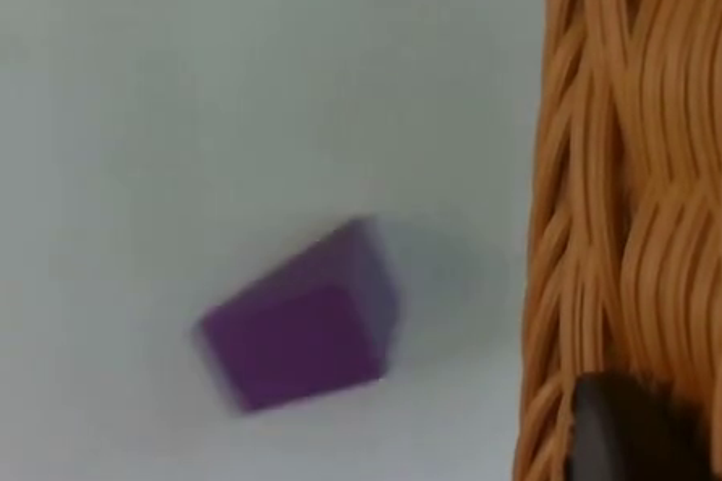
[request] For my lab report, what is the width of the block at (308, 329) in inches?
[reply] 1.4 in
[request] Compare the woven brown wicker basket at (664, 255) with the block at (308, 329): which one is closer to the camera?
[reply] the woven brown wicker basket
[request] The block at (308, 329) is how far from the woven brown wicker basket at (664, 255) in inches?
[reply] 5.9 in
